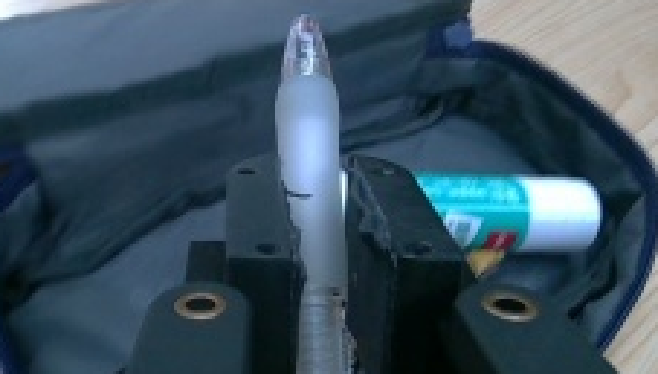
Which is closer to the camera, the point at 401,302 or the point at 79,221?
the point at 401,302

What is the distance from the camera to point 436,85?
25.7 centimetres

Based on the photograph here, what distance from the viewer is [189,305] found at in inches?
2.81

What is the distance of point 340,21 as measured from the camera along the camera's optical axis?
216mm

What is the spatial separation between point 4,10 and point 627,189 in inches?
10.01

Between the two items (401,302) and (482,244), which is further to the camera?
(482,244)

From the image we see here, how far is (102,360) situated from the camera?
16.2cm

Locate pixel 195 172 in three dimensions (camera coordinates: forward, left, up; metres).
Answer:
(0.204, 0.044, 0.005)

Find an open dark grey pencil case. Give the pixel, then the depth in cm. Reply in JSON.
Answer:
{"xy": [117, 126], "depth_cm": 17.9}

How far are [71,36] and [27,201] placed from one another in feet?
0.251

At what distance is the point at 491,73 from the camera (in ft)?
0.835

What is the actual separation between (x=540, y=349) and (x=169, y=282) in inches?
5.35

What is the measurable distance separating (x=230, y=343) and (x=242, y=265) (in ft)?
0.044

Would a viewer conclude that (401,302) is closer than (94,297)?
Yes

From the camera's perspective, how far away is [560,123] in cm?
24.5

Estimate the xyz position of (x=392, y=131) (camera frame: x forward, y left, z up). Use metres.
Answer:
(0.248, -0.024, 0.021)

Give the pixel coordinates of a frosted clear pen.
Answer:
(311,187)

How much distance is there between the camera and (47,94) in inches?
6.72

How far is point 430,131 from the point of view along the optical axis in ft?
0.840
